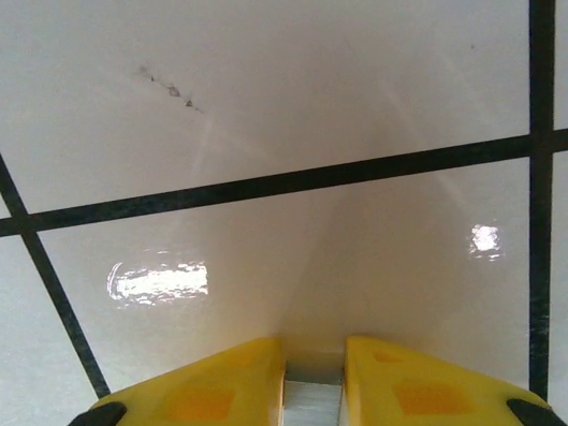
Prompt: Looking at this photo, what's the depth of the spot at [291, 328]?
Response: 0.092m, roughly.

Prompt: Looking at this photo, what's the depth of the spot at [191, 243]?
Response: 0.086m, roughly.

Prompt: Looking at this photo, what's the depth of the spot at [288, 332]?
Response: 0.092m, roughly.

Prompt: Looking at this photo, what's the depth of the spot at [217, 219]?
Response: 0.083m, roughly.

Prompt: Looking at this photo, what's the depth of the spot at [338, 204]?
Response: 0.079m, roughly.

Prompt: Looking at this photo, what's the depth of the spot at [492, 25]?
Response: 0.064m, roughly.

